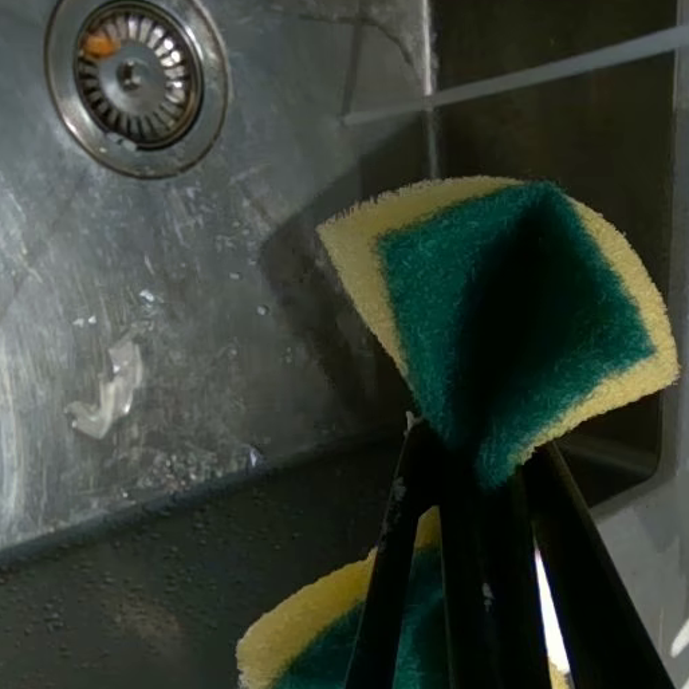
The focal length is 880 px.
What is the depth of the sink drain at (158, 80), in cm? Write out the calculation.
Physical span ≈ 11.1 cm
Edge pixels: (48, 80), (227, 80)
Span in the image = 227 - 48 = 179 px
Depth = focal length · physical span / span in the image = 880 · 11.1 / 179 = 54.6 cm
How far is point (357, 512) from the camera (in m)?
0.581
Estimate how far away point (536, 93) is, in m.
0.614
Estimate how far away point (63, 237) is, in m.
0.506
